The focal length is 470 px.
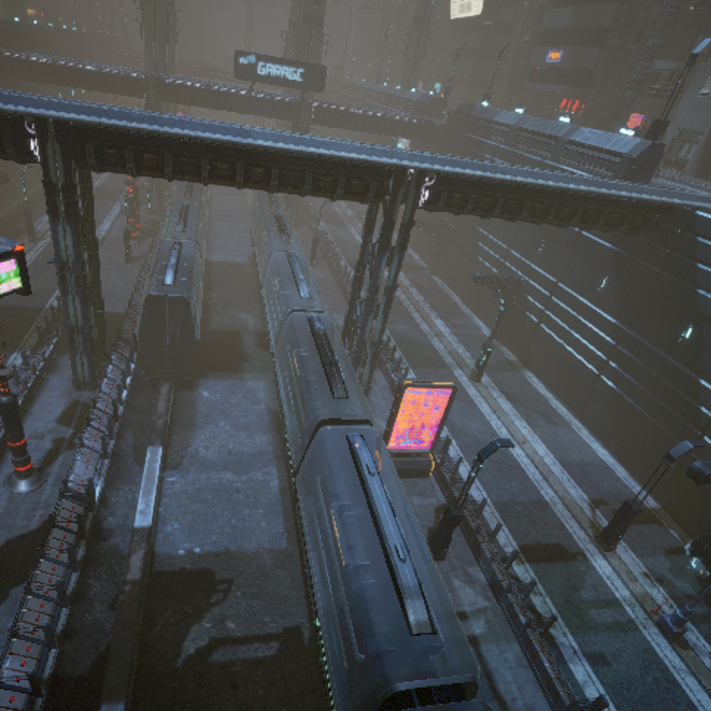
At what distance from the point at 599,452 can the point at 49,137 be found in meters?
28.8

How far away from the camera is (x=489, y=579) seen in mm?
17321

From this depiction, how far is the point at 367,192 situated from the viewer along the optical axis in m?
19.7

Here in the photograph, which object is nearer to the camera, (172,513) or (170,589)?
(170,589)

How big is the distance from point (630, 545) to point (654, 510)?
3.34 m

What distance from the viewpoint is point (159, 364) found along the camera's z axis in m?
23.4

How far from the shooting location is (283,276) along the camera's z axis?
28.6 meters

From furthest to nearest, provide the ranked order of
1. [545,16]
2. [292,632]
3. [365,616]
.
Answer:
[545,16]
[292,632]
[365,616]

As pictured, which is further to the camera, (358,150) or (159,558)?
(358,150)

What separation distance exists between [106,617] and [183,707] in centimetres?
372

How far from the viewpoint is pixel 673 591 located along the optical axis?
1903cm

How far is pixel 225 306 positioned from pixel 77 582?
23083 millimetres

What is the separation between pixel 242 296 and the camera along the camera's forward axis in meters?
36.4

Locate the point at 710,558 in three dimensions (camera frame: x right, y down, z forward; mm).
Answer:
(13206, 7678, 18785)

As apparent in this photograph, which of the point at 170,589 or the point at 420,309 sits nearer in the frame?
the point at 170,589

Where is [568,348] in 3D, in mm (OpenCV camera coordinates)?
(12492, -375, 29285)

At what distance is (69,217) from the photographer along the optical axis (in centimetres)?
1759

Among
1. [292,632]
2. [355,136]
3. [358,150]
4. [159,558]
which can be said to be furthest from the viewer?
[355,136]

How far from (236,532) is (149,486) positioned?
3.96 m

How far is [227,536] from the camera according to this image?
17.8 meters

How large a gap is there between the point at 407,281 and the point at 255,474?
26.6 metres

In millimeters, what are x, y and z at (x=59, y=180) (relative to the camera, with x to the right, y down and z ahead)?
(-11082, -6522, 16830)

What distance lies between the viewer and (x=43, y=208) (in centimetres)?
4185
